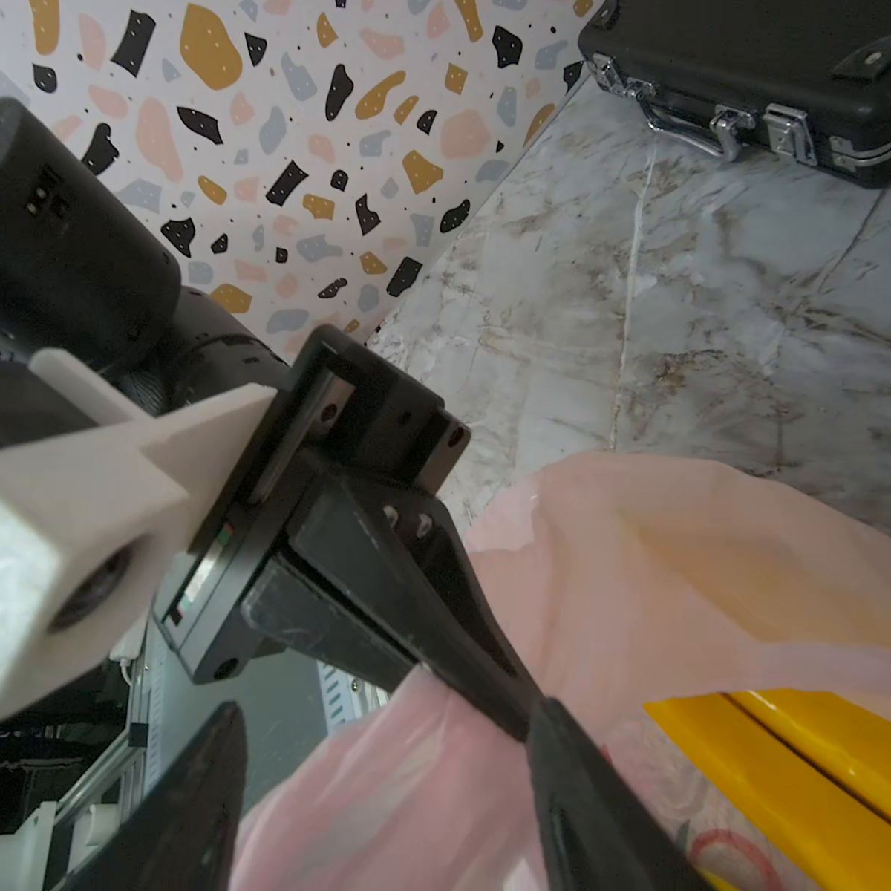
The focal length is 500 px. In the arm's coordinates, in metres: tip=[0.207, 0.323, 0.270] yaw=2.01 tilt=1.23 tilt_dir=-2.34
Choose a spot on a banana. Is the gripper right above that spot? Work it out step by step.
Banana: pixel (771, 776)
Spot straight below the gripper: (728, 785)
Offset right in the image ≈ 0.017 m
Offset up in the image ≈ 0.003 m
Image right, in the arm's axes = (cos(yaw), sin(yaw)) = (cos(2.01), sin(2.01)) = (-0.425, 0.905)
Image up, in the arm's axes = (-sin(yaw), cos(yaw)) = (-0.905, -0.425)
Move = offset right × image right + offset up × image up = 0.017 × (-0.425, 0.905) + 0.003 × (-0.905, -0.425) = (-0.010, 0.014) m
New position = tip + move = (0.207, 0.323) + (-0.010, 0.014) = (0.197, 0.337) m
Distance to move = √((-0.010)² + 0.014²) = 0.017 m
Lined up (within 0.02 m)? 0.017 < 0.02, so yes
